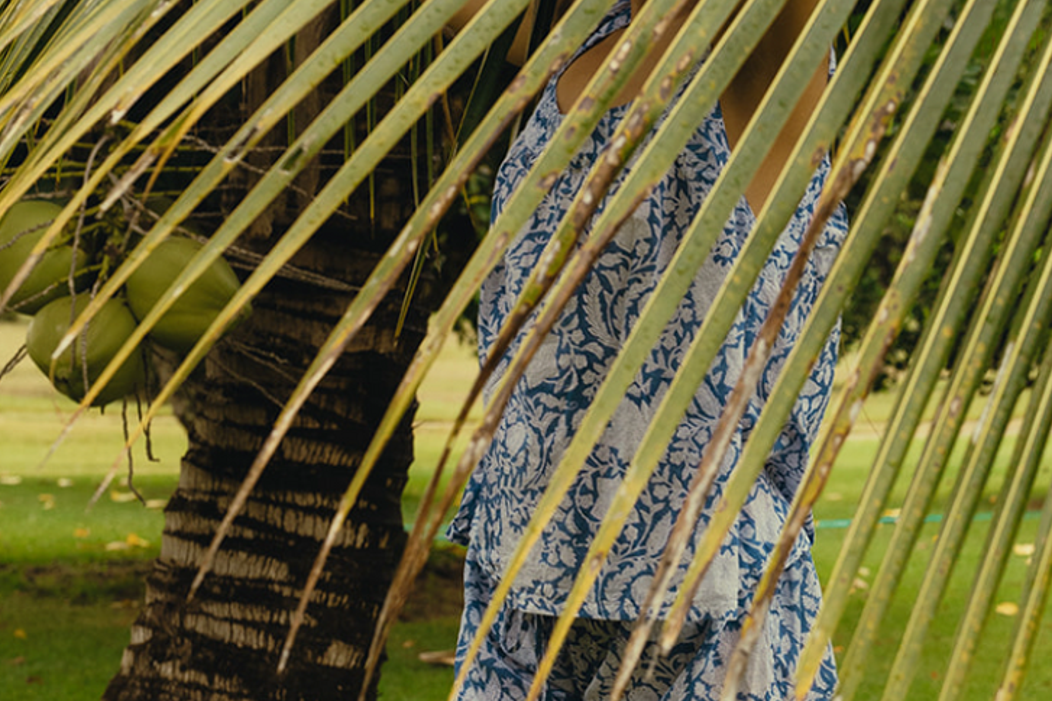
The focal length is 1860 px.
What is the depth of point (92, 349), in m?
3.156
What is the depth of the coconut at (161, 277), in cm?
319.9
